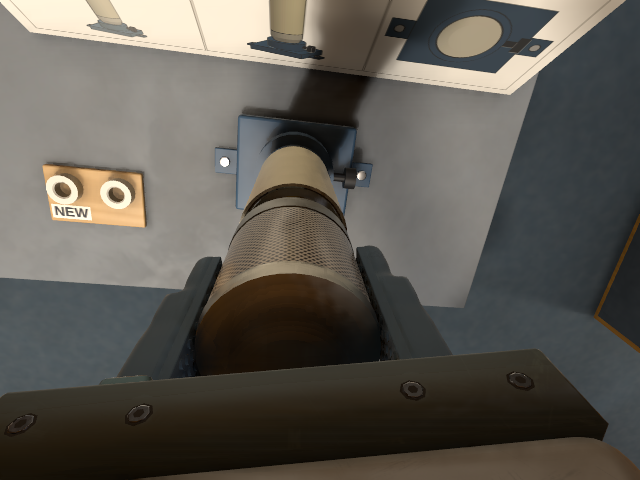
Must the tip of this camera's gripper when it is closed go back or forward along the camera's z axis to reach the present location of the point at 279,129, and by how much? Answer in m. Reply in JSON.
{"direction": "forward", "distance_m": 0.169}

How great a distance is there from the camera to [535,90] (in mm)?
1132

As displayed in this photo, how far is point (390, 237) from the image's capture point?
1.301 ft

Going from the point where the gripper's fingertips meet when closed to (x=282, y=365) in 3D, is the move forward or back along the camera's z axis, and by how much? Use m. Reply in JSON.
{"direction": "back", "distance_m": 0.058}

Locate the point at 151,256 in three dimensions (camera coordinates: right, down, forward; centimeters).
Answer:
(-18.0, 1.8, 38.8)

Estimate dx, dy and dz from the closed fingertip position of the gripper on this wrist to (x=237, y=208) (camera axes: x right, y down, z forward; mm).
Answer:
(-69, -45, 197)

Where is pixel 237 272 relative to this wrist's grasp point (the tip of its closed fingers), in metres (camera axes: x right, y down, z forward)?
(-0.012, -0.004, -0.054)

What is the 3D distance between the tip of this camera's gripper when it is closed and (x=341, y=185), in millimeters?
207

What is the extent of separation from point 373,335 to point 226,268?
52 millimetres

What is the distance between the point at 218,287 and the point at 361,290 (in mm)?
44

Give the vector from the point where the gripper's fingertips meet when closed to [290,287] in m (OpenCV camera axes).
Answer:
(0.005, -0.001, -0.063)

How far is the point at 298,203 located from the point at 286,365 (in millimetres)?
74

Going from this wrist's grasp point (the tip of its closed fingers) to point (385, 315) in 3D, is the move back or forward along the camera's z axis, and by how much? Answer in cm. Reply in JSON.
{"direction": "back", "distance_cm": 5.1}

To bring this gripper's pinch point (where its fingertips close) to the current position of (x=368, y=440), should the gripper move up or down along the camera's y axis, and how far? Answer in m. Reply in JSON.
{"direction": "down", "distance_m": 0.019}

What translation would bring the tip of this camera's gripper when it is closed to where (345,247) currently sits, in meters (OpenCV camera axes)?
(0.023, -0.011, -0.024)

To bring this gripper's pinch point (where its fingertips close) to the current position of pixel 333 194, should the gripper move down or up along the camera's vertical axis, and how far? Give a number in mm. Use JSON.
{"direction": "up", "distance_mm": 40}

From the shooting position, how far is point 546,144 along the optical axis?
120.1 centimetres

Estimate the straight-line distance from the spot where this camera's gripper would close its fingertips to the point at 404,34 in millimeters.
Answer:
213

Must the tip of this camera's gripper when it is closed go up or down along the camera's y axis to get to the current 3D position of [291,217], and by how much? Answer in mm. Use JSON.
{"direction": "up", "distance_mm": 23}

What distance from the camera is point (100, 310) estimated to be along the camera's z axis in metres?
1.343
